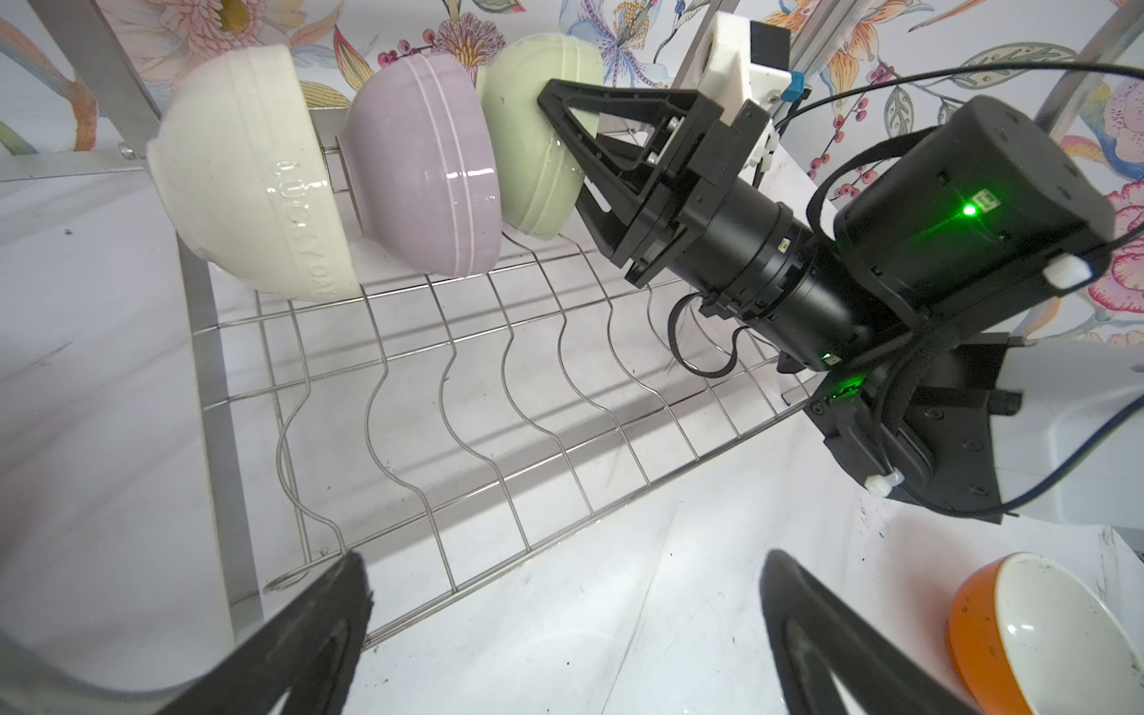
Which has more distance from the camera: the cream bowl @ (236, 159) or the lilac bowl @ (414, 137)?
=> lilac bowl
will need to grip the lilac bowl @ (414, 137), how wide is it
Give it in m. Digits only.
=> 0.071
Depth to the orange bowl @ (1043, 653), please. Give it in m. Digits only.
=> 0.294
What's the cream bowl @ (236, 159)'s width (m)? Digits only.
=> 0.071
